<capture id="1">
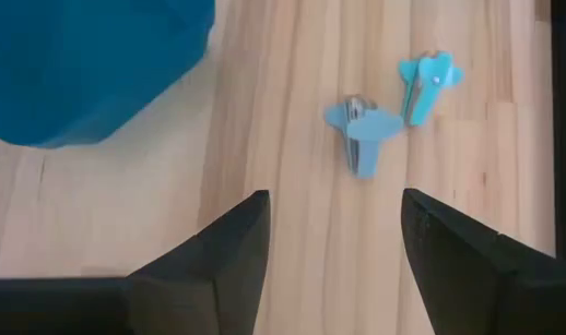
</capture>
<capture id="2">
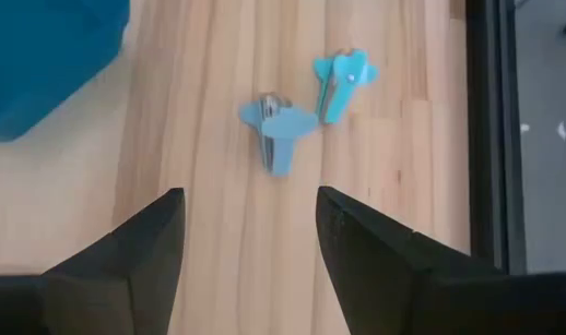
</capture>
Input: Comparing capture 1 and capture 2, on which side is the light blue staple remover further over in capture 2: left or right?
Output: Left.
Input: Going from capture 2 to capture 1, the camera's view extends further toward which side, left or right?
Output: Left.
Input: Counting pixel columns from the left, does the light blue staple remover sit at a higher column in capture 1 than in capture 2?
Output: Yes.
